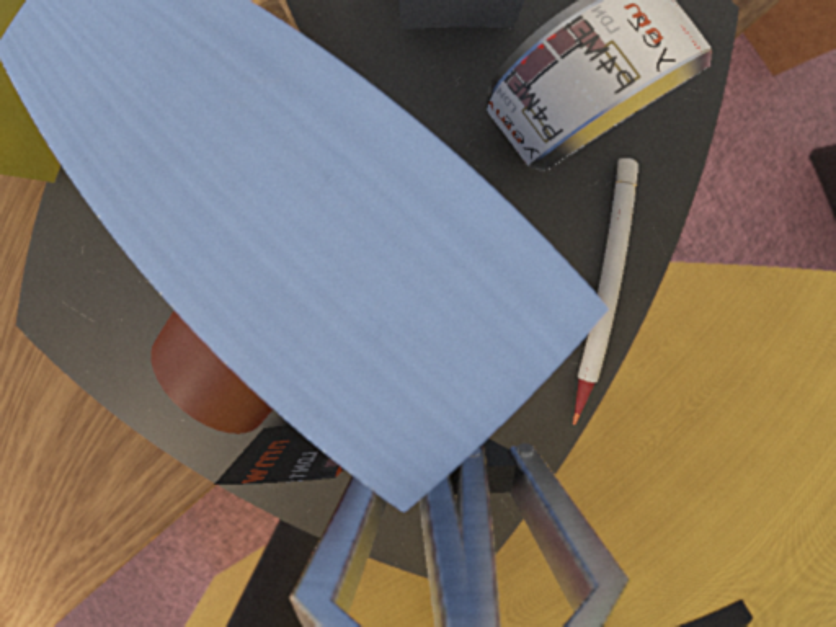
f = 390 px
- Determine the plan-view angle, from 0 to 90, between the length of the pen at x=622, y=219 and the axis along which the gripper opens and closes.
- 80 deg.
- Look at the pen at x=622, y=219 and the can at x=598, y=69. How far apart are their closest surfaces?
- 14 millimeters.
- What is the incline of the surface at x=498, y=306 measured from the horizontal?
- 0 deg.
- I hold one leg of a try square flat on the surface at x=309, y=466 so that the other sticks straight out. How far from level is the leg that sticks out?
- 0 deg.
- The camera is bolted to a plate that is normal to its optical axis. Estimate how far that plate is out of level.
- 8 deg.
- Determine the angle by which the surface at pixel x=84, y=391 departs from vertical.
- 84 deg.
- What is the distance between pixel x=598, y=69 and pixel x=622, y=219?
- 87 millimeters.
